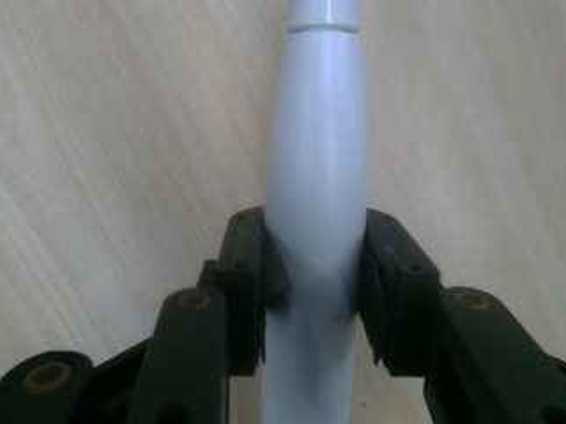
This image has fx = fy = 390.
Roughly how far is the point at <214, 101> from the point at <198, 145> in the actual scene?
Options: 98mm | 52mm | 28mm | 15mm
15mm
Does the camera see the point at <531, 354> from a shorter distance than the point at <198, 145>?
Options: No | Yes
Yes
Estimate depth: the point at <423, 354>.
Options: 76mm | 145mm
76mm
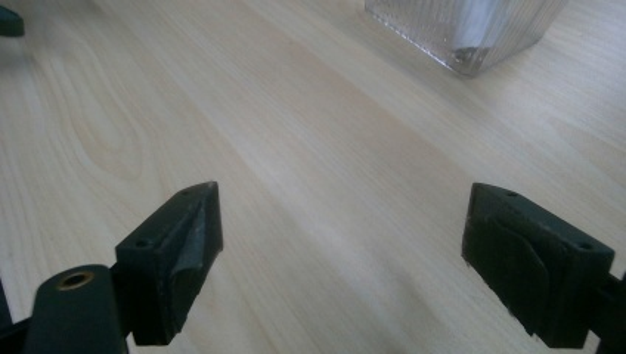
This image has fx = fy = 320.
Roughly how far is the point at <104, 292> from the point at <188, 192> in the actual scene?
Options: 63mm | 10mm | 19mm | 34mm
34mm
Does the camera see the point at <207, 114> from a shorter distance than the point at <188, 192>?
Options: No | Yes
No
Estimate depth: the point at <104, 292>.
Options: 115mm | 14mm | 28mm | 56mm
56mm
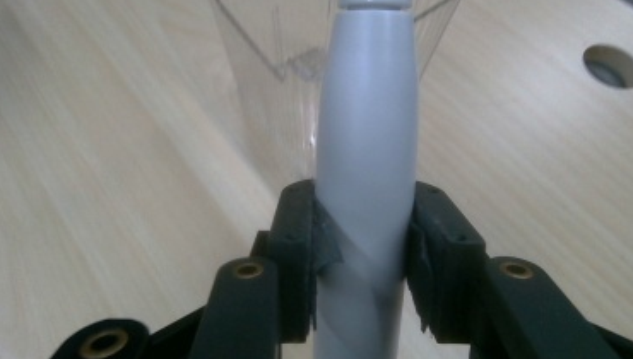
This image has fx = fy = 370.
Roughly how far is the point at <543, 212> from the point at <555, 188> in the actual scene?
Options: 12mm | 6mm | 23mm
23mm
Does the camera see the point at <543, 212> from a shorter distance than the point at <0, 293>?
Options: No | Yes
No
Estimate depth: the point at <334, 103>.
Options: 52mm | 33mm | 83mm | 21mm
83mm
